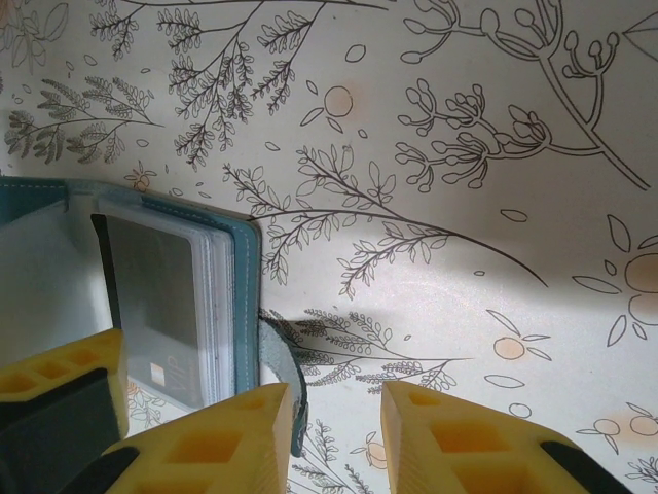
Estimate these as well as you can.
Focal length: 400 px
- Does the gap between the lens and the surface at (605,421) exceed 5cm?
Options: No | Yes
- Yes
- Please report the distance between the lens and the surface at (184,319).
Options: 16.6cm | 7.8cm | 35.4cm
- 16.6cm
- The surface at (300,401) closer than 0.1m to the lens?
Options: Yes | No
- No
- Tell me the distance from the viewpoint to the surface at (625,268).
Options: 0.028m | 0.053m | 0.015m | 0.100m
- 0.100m
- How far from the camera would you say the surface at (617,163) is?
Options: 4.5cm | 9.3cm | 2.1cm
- 9.3cm
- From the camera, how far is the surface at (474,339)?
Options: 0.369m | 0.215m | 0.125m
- 0.125m
